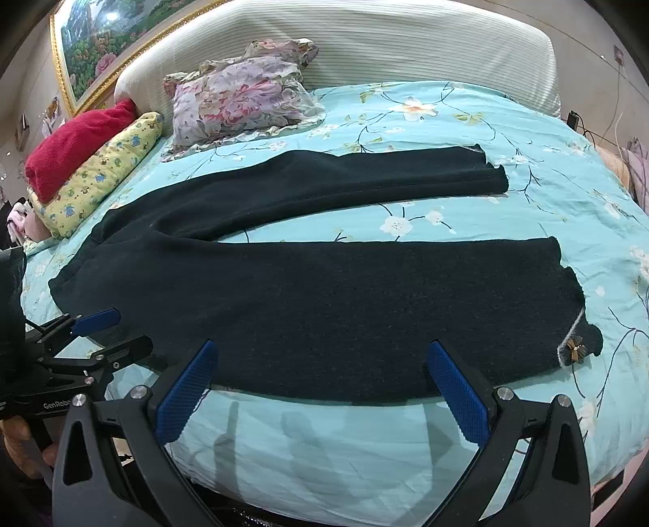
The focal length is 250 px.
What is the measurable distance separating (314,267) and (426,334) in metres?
0.091

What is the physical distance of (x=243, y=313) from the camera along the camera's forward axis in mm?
170

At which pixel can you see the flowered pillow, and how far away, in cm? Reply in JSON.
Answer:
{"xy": [243, 101], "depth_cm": 44.0}

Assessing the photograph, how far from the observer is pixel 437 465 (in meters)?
0.085

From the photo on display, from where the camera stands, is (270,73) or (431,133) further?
(270,73)

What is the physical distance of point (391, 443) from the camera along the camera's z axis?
99mm

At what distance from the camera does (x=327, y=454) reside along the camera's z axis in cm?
10.2

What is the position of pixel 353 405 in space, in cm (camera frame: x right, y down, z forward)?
(1.7, 7.1, 11.7)

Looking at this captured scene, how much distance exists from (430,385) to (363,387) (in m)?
0.035

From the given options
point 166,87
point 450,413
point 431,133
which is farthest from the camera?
point 166,87

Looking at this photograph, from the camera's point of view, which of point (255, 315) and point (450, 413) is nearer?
point (450, 413)

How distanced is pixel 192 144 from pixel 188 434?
0.639m

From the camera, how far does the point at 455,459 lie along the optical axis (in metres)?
0.084

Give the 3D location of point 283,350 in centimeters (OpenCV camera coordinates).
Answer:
(-2.3, 4.9, 14.3)

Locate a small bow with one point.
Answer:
[574,351]

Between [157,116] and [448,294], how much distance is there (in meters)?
0.892

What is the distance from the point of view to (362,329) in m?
0.140

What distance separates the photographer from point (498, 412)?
5.6 cm

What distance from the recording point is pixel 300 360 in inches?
5.38
